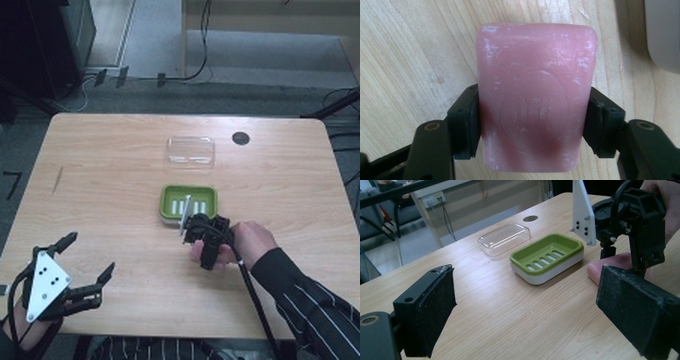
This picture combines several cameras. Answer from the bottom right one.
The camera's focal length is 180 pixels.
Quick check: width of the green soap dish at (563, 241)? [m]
It's about 0.135 meters across.
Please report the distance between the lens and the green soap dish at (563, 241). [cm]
Around 38.0 centimeters.
